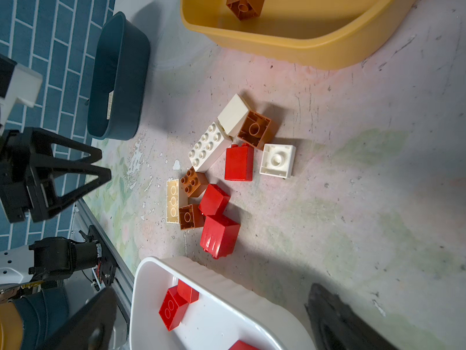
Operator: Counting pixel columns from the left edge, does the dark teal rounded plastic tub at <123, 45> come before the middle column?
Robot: yes
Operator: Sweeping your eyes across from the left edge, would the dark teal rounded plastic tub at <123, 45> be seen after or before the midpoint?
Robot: before
